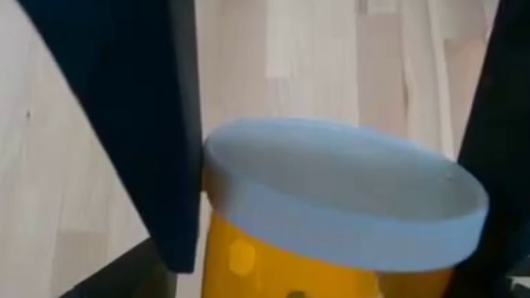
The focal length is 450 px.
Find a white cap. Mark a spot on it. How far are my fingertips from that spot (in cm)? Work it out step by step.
Where the fingertips would meet: at (284, 253), depth ≈ 10.9 cm
White cap: at (349, 197), depth ≈ 6.2 cm
Forward = object depth - fingertip depth = 6.2 - 10.9 = -4.7 cm
Right of the fingertips ≈ 0.5 cm
Down from the fingertips ≈ -1.6 cm
Straight-line distance = √(forward² + right² + down²) = √((-4.7)² + 0.5² + (-1.6)²) = 5.0 cm
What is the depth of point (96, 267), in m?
0.40
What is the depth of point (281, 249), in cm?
6.3
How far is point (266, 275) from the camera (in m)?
0.07
